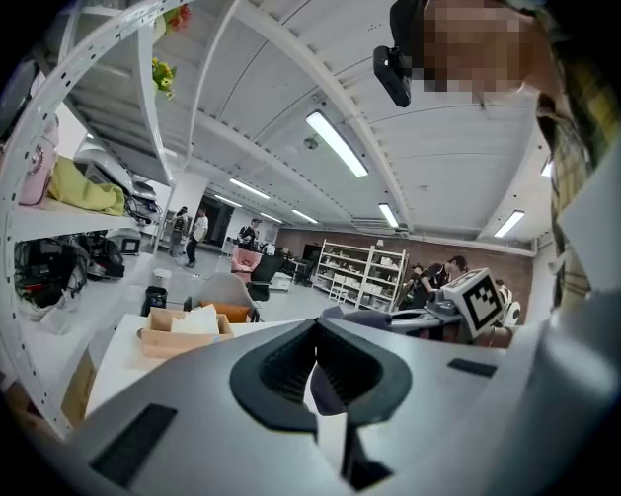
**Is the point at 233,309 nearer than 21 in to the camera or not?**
No.

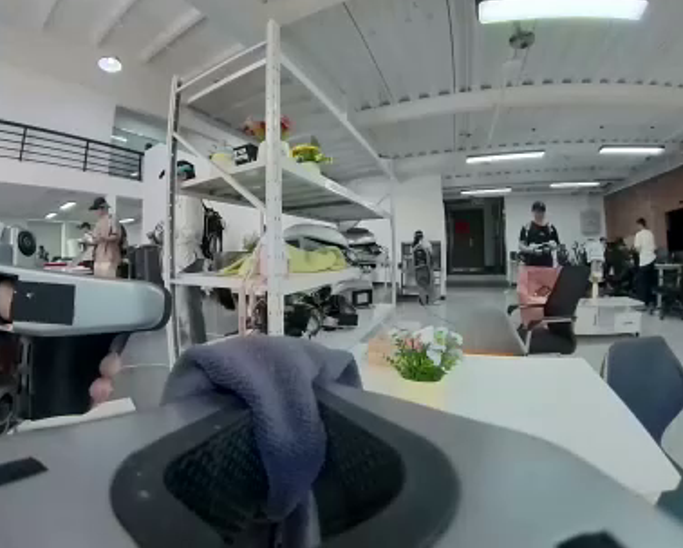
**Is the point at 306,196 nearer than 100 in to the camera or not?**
Yes.

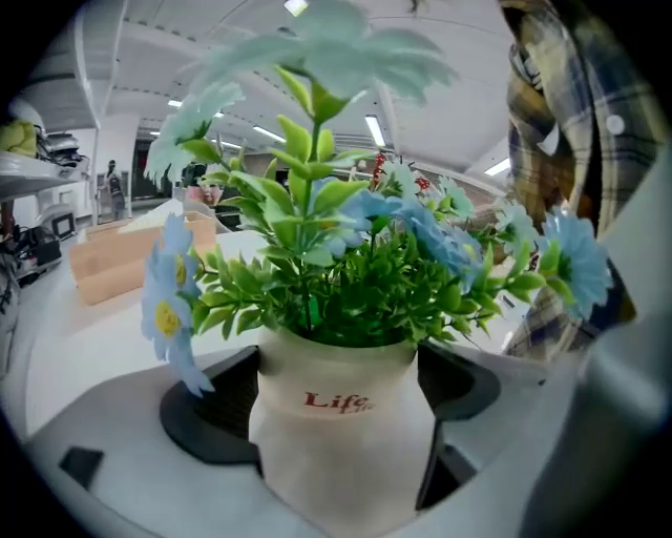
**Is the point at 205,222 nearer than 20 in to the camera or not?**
Yes.

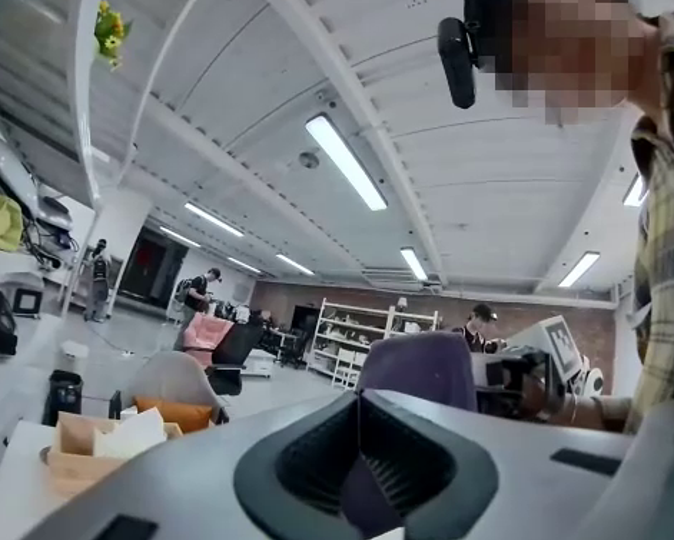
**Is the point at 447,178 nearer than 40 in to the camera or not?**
No.

